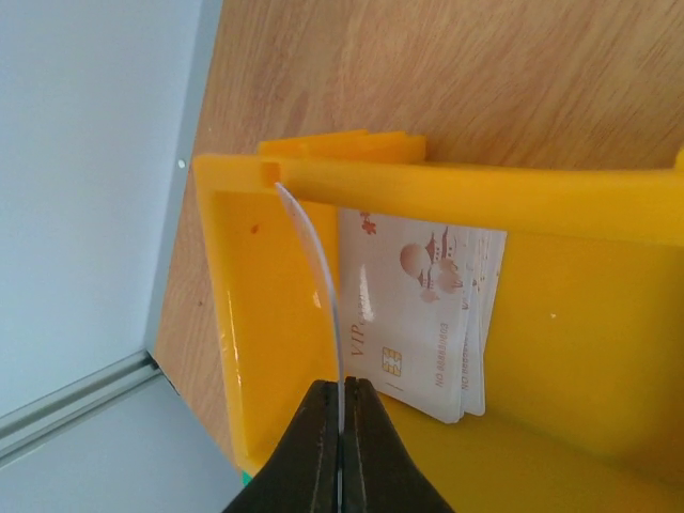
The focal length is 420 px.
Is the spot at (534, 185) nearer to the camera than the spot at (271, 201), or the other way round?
It's the spot at (534, 185).
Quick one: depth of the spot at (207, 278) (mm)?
Somewhere near 291 mm.
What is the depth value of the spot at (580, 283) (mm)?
I'd say 136 mm.
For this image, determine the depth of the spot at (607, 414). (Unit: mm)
About 142 mm.
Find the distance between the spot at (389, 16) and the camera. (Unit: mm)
Approximately 153 mm.
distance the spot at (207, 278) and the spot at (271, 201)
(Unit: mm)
Roughly 169 mm.
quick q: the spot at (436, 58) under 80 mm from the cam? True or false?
False.
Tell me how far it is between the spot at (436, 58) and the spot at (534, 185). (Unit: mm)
I'd say 98 mm.
